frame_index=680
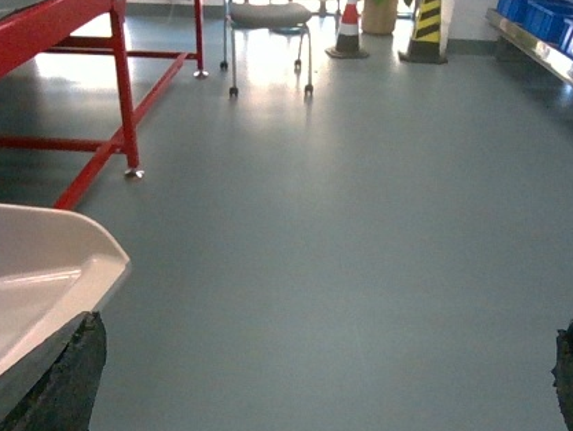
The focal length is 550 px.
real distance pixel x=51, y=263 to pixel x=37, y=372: 235 mm.
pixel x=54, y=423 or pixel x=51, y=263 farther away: Pixel x=51, y=263.
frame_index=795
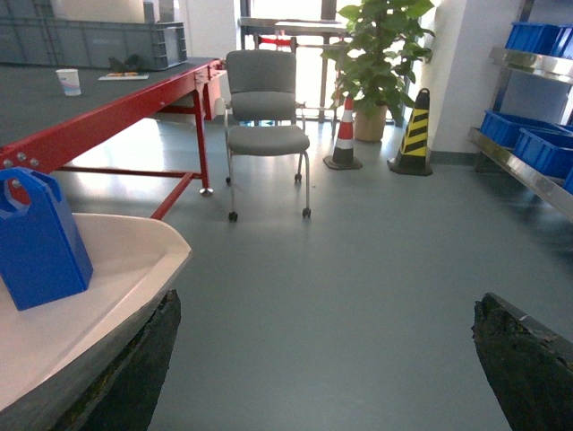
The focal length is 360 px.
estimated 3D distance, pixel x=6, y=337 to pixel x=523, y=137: 2723 mm.
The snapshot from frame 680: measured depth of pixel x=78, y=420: 89 mm.
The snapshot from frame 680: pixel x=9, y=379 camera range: 78 mm.
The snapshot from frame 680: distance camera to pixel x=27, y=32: 1346 mm.
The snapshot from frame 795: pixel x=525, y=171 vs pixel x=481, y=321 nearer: Pixel x=481, y=321.
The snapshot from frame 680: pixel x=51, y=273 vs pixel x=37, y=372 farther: Pixel x=51, y=273.
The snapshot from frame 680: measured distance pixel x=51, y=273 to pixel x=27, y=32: 1268 mm.
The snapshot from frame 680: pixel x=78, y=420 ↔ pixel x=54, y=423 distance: 9 mm.
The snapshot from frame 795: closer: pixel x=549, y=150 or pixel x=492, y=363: Pixel x=492, y=363.
